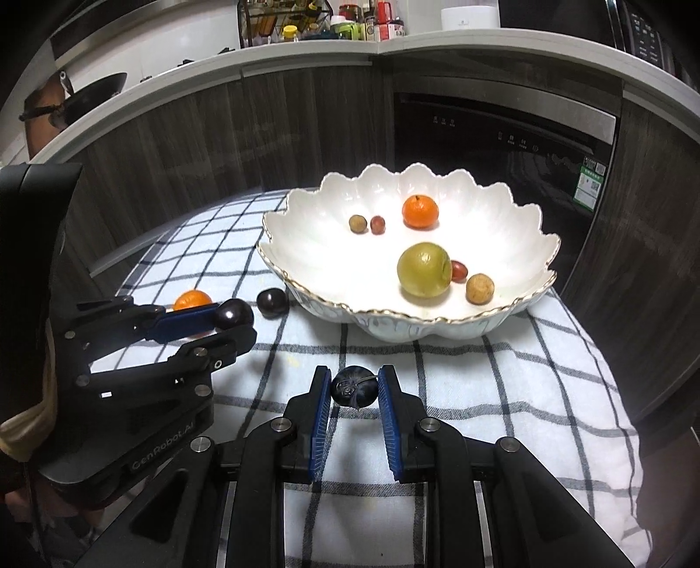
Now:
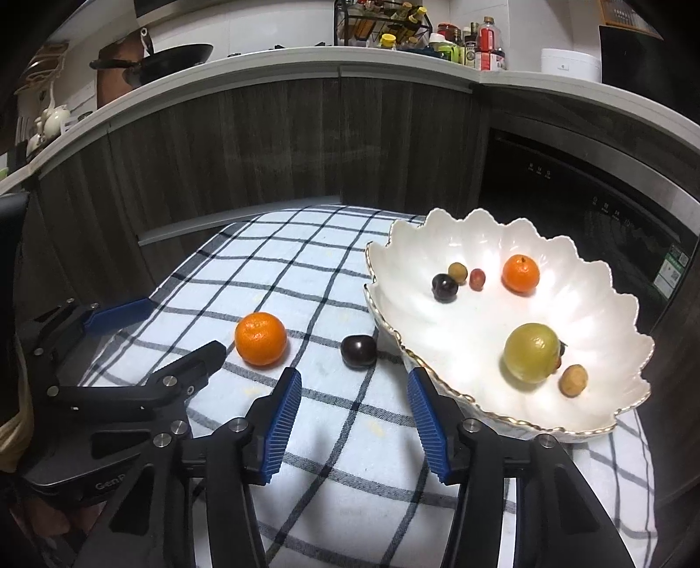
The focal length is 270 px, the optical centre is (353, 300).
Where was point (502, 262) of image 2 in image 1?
[402, 205]
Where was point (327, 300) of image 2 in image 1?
[247, 272]
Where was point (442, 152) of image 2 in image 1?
[351, 125]
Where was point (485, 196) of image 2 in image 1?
[400, 156]
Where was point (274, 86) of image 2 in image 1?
[185, 100]
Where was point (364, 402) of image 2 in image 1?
[281, 342]
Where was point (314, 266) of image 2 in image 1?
[235, 248]
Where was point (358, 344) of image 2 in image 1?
[269, 297]
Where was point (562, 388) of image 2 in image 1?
[469, 297]
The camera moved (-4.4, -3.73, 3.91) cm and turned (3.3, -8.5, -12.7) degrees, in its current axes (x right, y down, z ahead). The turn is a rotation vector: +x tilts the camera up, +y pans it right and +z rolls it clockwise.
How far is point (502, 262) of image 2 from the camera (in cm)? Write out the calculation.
Same point in image 1: (402, 205)
Lens distortion: too large to triangulate
Estimated depth ≈ 29.3 cm
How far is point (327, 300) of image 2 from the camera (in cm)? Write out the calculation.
Same point in image 1: (247, 272)
Lens distortion: too large to triangulate
Estimated depth ≈ 27.4 cm
